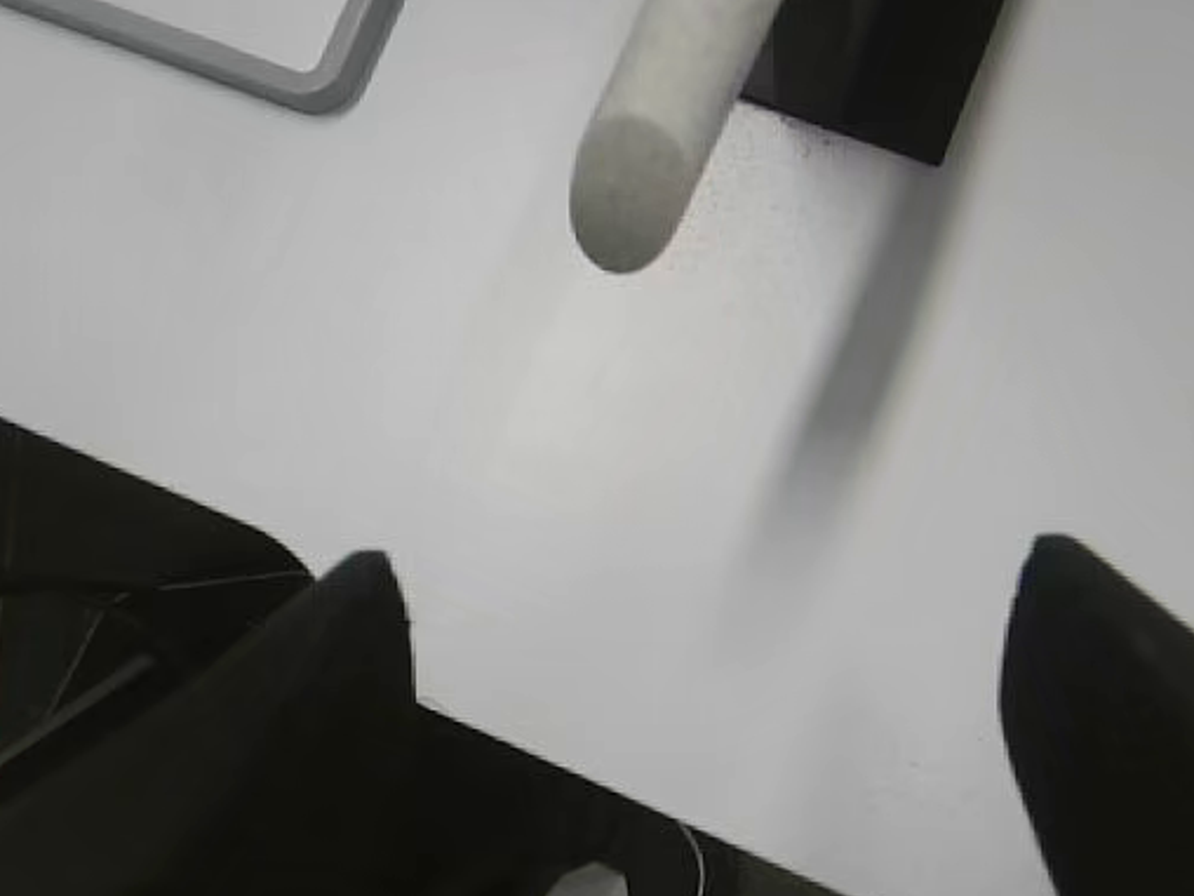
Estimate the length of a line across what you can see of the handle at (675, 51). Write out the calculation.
Real size ≈ 1.8 cm
Edge pixels: (633, 32), (744, 84)
Size in pixels = sqrt((744 - 633)^2 + (84 - 32)^2) = 123 px
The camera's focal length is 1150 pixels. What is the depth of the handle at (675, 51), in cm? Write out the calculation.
Distance = focal length * real size / size in pixels = 1150 * 1.8 / 123 = 16.8 cm
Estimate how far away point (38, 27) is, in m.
0.34
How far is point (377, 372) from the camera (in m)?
0.32
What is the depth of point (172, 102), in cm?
33.2
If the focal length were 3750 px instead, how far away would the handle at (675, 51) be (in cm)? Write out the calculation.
Distance = focal length * real size / size in pixels = 3750 * 1.8 / 123 = 54.9 cm
